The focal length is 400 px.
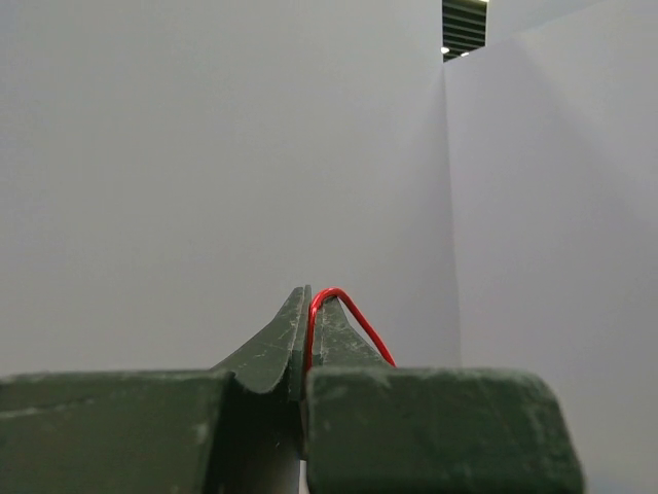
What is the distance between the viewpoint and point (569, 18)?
0.713 meters

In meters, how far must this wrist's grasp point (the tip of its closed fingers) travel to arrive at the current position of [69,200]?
0.545

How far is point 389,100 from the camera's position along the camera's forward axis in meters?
0.838

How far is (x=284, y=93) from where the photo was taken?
2.326 feet

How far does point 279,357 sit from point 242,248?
0.636 m

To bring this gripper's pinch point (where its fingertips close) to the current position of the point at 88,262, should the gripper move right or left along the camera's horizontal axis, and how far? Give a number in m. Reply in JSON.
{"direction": "left", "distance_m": 0.344}

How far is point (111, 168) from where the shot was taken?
0.574 meters

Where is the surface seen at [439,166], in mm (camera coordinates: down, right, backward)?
(-202, 251, -938)

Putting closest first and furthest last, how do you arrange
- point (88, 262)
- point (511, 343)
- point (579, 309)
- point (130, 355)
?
point (88, 262), point (130, 355), point (579, 309), point (511, 343)

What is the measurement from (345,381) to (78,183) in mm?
638

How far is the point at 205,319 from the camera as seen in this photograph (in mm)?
679

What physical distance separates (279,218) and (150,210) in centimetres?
21.8

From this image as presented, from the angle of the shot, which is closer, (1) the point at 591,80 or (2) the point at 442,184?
(1) the point at 591,80

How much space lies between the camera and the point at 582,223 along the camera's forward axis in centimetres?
75.4

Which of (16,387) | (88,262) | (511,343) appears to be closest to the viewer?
(16,387)

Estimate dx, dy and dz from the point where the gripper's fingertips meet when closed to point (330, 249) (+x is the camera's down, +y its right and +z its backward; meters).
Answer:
(-0.023, 0.003, -0.654)

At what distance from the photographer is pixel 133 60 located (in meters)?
0.569

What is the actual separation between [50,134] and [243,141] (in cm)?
27.1

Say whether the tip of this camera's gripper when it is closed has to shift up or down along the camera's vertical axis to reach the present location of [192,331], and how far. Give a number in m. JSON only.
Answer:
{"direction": "down", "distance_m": 0.116}

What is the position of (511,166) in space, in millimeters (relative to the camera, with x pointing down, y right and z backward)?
(-184, 383, -853)

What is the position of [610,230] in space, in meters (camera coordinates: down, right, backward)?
(-0.041, 0.501, -0.717)

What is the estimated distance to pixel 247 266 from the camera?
2.333 feet

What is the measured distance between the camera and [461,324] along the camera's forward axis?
1.043 m

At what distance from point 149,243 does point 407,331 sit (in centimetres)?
59.9

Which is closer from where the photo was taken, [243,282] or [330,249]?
[243,282]

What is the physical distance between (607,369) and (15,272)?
3.260 feet
